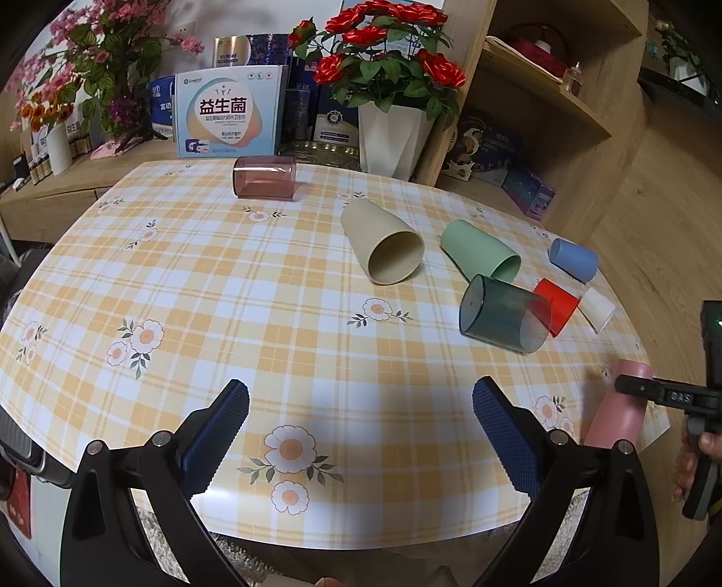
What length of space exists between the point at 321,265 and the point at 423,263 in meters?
0.14

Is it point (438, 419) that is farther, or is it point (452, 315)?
point (452, 315)

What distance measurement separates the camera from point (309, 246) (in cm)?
34.0

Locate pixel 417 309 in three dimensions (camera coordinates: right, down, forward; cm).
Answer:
(6.5, 1.0, 30.5)

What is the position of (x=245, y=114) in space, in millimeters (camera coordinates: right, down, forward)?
(-257, -420, 488)

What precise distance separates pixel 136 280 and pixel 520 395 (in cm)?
45.0

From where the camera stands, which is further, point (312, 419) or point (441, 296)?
point (441, 296)

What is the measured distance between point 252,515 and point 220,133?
710mm

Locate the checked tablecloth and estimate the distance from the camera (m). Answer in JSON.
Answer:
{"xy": [271, 294], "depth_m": 0.277}

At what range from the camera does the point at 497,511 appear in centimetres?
16.4

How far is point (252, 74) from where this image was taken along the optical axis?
16.44 inches

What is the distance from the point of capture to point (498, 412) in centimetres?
8.5

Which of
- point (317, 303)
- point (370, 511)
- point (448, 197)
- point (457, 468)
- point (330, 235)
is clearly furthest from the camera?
point (448, 197)

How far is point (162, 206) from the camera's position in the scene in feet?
1.14

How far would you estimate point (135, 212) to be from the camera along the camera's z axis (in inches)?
12.77

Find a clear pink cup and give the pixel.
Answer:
(265, 177)

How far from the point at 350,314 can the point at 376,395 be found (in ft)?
0.29

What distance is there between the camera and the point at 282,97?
49.0cm

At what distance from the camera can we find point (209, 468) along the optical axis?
6.8cm
